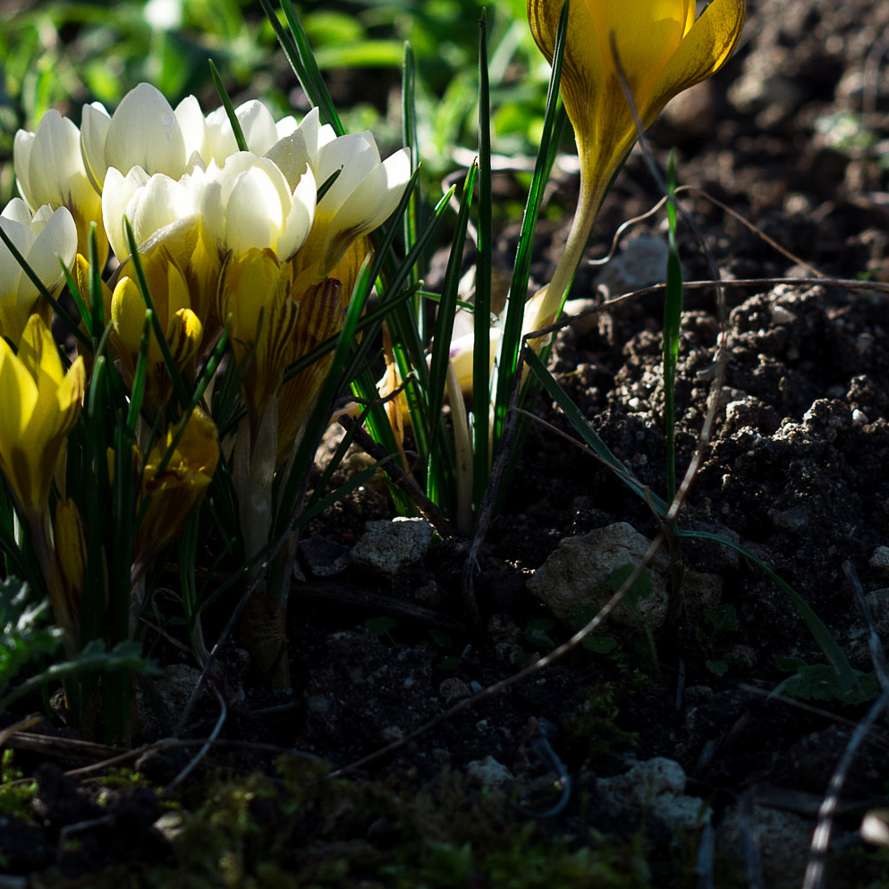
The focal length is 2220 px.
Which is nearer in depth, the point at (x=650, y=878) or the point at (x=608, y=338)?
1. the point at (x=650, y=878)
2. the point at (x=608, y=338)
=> 1. the point at (x=650, y=878)
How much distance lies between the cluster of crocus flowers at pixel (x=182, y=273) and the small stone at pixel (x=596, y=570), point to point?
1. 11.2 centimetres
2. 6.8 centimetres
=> 1. 11.2 centimetres
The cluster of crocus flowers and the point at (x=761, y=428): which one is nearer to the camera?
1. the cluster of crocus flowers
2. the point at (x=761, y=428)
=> 1. the cluster of crocus flowers
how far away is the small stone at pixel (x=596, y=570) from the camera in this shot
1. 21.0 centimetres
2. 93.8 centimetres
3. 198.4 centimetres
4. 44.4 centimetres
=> 4. 44.4 centimetres
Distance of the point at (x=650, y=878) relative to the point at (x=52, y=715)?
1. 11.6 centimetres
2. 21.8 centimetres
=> 1. 11.6 centimetres
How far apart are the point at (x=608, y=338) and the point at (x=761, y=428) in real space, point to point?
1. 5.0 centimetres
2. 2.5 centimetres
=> 1. 5.0 centimetres
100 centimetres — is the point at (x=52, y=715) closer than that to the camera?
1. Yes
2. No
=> 1. Yes
